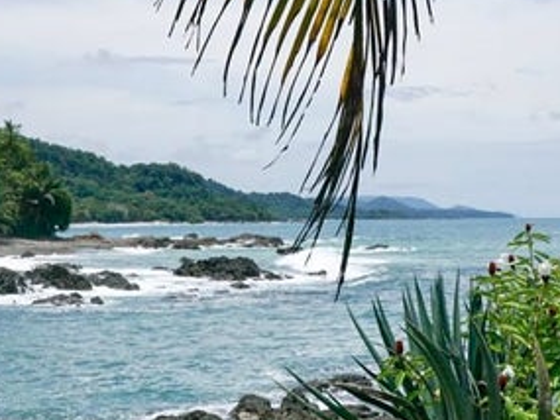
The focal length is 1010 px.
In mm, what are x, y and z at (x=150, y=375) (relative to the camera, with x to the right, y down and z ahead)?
(-3037, 3903, 24242)

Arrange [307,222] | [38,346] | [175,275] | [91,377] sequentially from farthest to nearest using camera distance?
[175,275] → [38,346] → [91,377] → [307,222]

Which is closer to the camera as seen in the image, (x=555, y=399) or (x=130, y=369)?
(x=555, y=399)

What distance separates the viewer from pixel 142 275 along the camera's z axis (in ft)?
187

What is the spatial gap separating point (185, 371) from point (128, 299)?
20.7m

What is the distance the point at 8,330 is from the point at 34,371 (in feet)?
30.8

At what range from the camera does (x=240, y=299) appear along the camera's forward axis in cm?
4509

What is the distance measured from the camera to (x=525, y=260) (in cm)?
607

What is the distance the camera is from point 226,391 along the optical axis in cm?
2180

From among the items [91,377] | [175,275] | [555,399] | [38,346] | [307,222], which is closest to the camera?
[307,222]

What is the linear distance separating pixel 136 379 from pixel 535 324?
1887 cm

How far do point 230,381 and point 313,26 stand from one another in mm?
21882

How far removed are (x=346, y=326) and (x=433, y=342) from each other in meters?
28.6

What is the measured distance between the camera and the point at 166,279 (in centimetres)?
5506

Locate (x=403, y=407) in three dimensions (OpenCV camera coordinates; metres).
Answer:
(0.71, 1.12, 5.75)

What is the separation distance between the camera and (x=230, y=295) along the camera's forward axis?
47.3 m

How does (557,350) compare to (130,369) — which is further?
(130,369)

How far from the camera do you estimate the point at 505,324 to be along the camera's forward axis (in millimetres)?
5777

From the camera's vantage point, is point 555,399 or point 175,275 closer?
point 555,399

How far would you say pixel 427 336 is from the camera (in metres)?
5.74

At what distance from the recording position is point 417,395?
5612mm

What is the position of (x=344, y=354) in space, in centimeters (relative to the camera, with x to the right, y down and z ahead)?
(173, 381, 2686)

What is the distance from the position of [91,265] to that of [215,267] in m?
14.0
